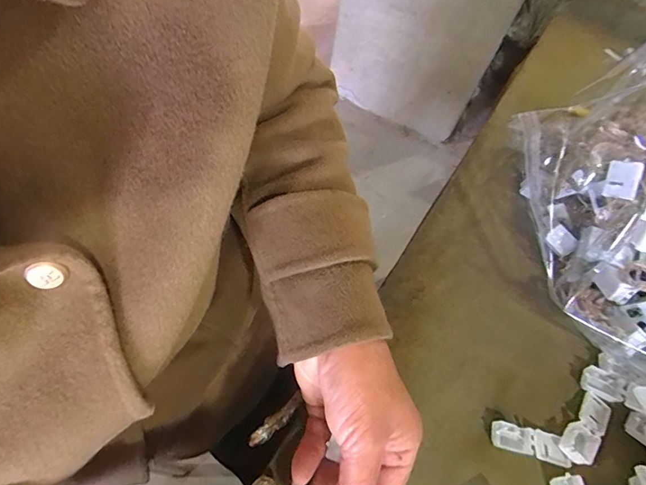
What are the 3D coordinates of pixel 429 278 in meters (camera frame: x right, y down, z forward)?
(0.091, 0.031, 0.360)

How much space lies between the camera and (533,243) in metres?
0.382

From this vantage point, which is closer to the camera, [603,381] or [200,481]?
[603,381]

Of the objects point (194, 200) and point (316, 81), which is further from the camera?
point (316, 81)

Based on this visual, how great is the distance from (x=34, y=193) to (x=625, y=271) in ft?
1.213

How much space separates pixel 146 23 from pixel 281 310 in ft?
0.584

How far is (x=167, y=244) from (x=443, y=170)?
3.916 ft

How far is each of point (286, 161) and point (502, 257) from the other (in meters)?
0.220

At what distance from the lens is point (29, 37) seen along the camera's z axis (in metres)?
0.133

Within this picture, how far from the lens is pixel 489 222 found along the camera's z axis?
393mm

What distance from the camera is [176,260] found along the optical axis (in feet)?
0.606

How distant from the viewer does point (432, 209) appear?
0.392 meters

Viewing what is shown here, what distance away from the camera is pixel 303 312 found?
25.4 centimetres

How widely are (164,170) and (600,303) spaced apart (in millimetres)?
327

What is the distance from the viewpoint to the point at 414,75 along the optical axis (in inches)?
44.74

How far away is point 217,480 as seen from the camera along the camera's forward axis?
0.860m

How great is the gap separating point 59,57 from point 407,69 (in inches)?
44.48

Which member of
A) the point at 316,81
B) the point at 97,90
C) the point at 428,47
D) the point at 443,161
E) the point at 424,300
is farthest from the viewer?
the point at 443,161

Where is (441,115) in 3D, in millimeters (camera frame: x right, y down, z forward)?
(334, -361, 1172)

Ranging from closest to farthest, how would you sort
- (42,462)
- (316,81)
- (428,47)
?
1. (42,462)
2. (316,81)
3. (428,47)

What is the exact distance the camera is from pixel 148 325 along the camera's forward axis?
0.189 metres

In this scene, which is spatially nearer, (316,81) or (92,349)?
(92,349)

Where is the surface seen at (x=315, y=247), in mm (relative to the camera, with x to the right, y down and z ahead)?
(-5, 3, 253)
